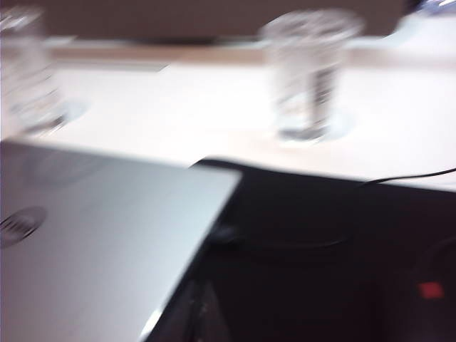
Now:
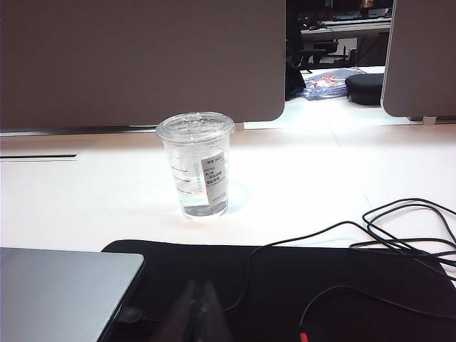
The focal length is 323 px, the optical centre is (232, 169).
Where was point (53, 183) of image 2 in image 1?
[139, 96]
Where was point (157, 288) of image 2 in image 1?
[252, 209]
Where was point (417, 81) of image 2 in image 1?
out of view
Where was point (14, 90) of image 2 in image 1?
out of view
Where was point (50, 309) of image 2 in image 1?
[147, 216]
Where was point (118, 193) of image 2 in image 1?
[203, 111]
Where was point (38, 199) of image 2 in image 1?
[126, 110]
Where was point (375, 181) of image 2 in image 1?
out of view
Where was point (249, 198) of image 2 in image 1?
[350, 127]
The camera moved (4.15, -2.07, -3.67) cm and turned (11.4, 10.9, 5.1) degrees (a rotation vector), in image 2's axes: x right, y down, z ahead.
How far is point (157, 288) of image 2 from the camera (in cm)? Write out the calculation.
Same point in image 1: (252, 209)
Lens distortion: small
Corrected for the turn = (252, 209) rotated by (-11.4, -10.9, -5.1) degrees = (196, 278)
Shift in x = 196 − 157 = 39 px
Pixels from centre = 196 − 232 = -36 px
Depth = (focal length × move right − pixels from centre × move ahead) ÷ shift = (323 × 4.15 − (-36) × (-3.67)) ÷ 39 = (1340.45 − 132.12) ÷ 39 = 1208.33 ÷ 39 = 31.0 cm
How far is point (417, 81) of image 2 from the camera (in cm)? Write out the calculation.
Same point in image 1: out of view, so can't triangulate
Depth ≈ 65.5 cm
